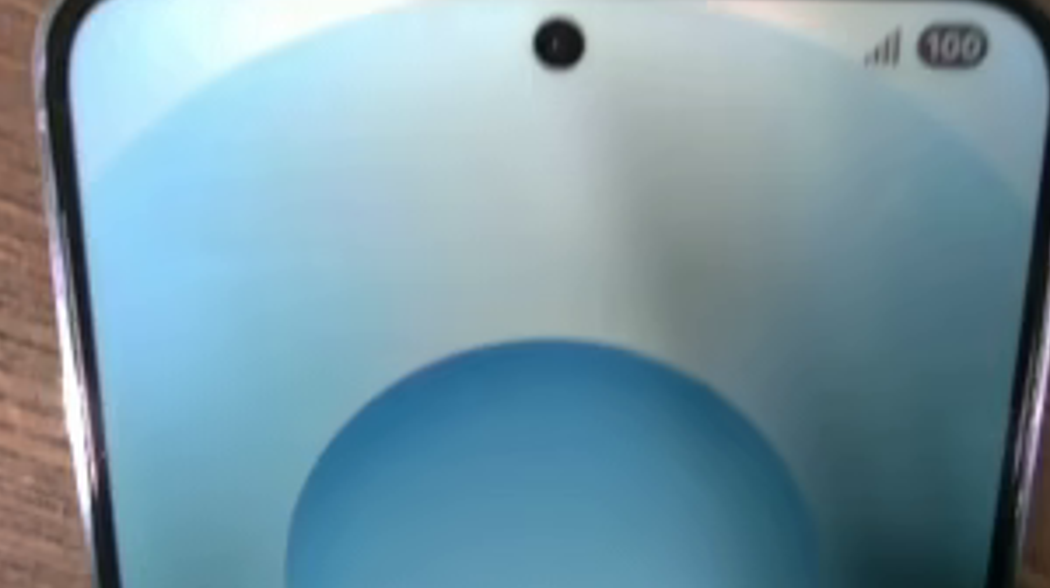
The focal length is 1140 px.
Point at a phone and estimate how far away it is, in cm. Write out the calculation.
Pixel: (561, 239)
Opposite edges: (71, 439), (1034, 439)
Span in pixels = 1034 − 71 = 963 px
True span ≈ 7.1 cm
Depth = focal length × true span / span in pixels = 1140 × 7.1 / 963 = 8.4 cm
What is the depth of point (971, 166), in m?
0.078
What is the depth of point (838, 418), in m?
0.082
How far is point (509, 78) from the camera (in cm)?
7.6
